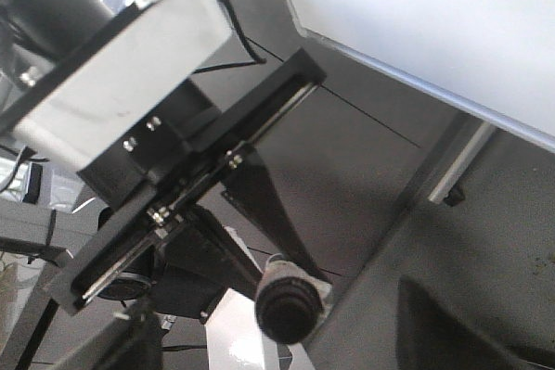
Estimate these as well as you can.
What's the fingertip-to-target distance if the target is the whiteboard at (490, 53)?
36.2cm
